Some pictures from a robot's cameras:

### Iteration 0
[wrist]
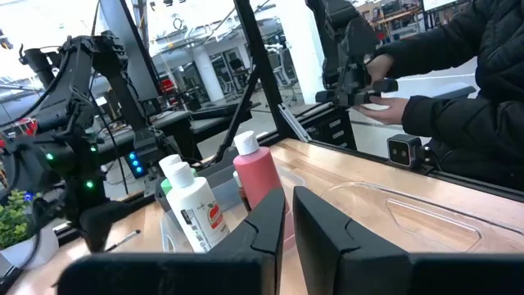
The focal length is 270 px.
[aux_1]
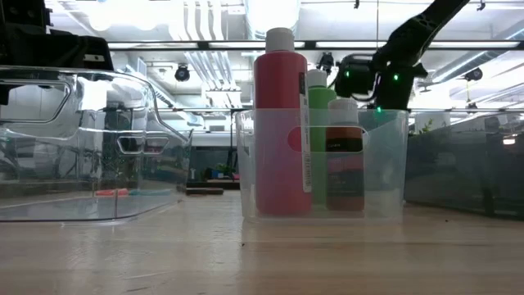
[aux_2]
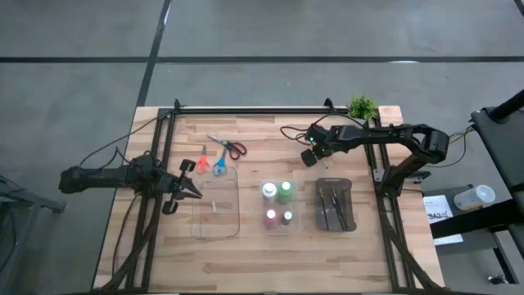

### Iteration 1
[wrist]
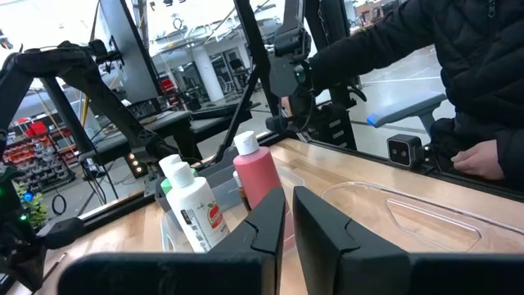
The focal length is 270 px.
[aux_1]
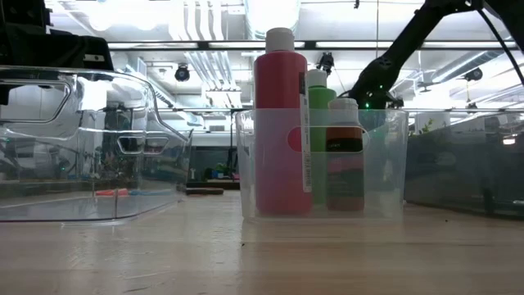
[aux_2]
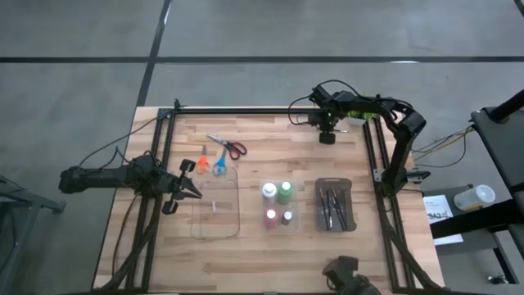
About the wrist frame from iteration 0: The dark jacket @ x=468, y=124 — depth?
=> 41 centimetres from the camera.
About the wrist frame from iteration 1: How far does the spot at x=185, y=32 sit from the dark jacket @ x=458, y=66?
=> It comes to 369 centimetres.
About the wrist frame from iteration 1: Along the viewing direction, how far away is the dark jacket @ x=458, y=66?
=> I'd say 44 centimetres.
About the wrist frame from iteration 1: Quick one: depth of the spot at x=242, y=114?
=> Around 82 centimetres.
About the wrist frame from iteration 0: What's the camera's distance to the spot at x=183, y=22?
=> 370 centimetres or so.
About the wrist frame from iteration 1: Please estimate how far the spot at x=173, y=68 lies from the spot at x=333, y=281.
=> I get 395 centimetres.
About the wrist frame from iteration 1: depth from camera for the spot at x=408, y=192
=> The spot at x=408, y=192 sits about 39 centimetres away.
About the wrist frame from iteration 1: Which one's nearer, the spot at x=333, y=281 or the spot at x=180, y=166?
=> Going with the spot at x=333, y=281.
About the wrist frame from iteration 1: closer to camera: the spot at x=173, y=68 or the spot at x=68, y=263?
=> Looks like the spot at x=68, y=263.
